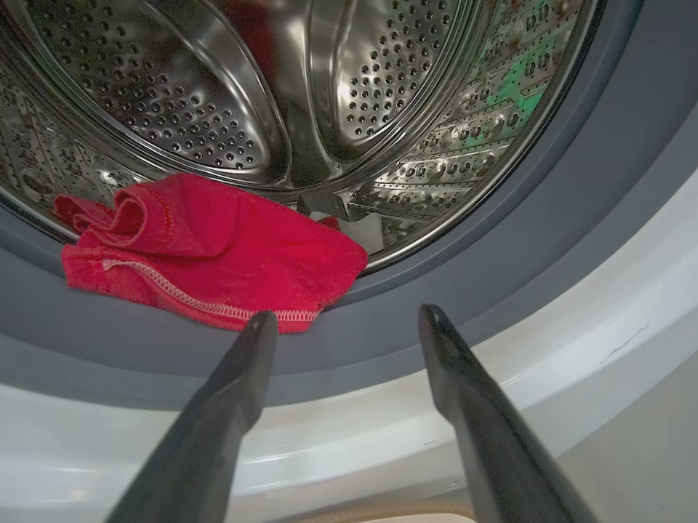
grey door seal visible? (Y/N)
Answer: Y
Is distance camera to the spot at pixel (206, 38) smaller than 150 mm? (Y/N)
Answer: N
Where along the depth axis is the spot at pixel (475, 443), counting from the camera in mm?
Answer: 65 mm
